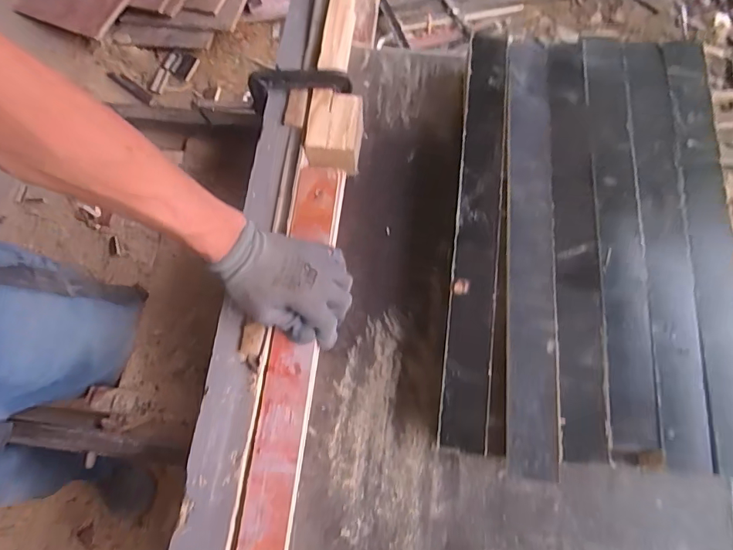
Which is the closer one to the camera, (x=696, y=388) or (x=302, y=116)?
(x=696, y=388)

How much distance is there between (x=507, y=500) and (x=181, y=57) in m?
1.78

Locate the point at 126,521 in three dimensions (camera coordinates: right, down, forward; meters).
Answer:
(-0.643, 0.660, 1.199)

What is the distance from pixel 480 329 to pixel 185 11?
1734 millimetres

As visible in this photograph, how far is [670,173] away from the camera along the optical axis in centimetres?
51.9

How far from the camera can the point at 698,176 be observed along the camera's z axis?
0.51 m

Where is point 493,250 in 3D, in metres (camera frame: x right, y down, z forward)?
(0.141, -0.027, 0.494)

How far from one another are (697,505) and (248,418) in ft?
1.55

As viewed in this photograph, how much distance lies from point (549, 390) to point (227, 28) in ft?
5.68

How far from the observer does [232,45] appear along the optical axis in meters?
1.65

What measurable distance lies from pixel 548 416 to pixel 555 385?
0.03 meters

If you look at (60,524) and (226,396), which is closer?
(226,396)

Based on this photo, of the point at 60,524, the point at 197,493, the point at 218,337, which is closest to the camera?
the point at 197,493

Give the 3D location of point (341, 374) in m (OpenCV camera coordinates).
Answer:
(-0.029, 0.116, 0.525)

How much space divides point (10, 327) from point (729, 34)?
2.21m

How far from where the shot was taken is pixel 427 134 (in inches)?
24.25

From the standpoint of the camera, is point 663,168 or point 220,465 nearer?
point 220,465

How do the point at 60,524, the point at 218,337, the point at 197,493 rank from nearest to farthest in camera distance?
the point at 197,493, the point at 218,337, the point at 60,524

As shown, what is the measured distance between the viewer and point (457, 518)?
473mm

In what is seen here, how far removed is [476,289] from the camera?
48.9 centimetres

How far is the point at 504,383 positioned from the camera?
0.46 metres

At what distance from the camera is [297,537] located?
18.74 inches

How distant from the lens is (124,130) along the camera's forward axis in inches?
13.38
